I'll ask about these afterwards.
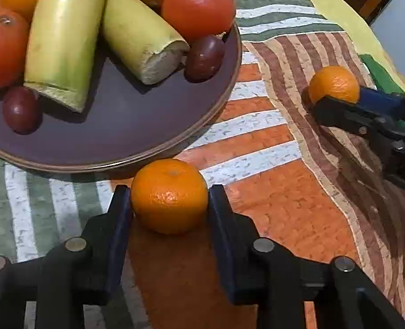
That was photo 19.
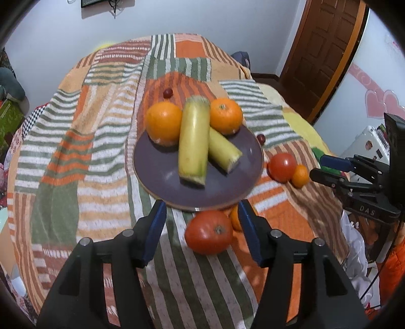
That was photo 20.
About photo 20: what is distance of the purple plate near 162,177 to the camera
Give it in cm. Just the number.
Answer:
20.3
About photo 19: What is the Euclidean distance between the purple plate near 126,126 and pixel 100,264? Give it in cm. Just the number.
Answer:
8.4
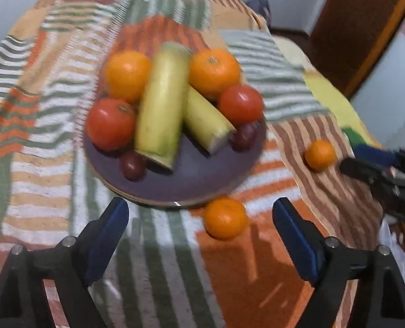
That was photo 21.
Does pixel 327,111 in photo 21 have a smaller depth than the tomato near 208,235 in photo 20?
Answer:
no
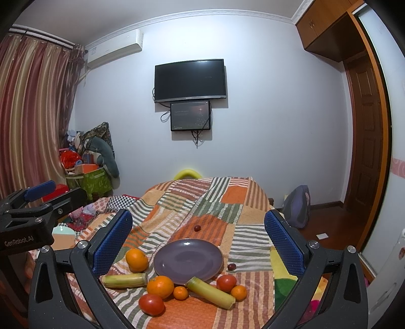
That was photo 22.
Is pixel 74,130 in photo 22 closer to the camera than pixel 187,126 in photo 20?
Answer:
no
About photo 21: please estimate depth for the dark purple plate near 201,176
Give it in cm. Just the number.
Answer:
18.5
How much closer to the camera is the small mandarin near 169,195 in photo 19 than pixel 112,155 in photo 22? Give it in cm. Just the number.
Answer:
152.2
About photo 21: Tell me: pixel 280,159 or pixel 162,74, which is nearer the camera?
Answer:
pixel 162,74
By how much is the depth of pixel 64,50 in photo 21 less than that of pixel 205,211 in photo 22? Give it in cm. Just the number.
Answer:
41.9
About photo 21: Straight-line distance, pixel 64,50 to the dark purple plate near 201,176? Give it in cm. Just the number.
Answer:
33.2
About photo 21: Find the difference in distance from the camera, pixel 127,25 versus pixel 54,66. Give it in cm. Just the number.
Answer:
6.7
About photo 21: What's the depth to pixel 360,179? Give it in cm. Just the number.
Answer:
14.2
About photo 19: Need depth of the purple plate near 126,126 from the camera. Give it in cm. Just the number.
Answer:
14.0
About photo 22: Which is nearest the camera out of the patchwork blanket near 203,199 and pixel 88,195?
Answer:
patchwork blanket near 203,199
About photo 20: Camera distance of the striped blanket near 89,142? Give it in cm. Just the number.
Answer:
22.9
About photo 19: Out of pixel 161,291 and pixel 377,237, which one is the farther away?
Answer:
pixel 377,237
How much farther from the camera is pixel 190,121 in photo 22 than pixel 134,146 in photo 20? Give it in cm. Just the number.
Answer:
124.1
